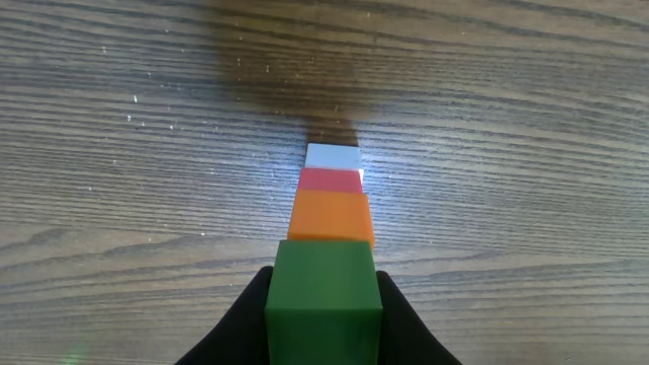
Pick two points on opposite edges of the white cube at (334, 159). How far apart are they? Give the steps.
Actual span: about 2.5 cm
Edges: (306, 154), (361, 164)
Span in pixels = sqrt((361 - 306)^2 + (164 - 154)^2) = 56 px
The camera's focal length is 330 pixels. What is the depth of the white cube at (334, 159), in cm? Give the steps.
Depth = focal length * actual span / span in pixels = 330 * 2.5 / 56 = 14.7 cm
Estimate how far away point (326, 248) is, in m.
0.089
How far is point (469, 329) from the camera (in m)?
0.228
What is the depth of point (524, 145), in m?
0.164
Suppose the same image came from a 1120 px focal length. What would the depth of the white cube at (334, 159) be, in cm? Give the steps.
Depth = focal length * actual span / span in pixels = 1120 * 2.5 / 56 = 50.0 cm
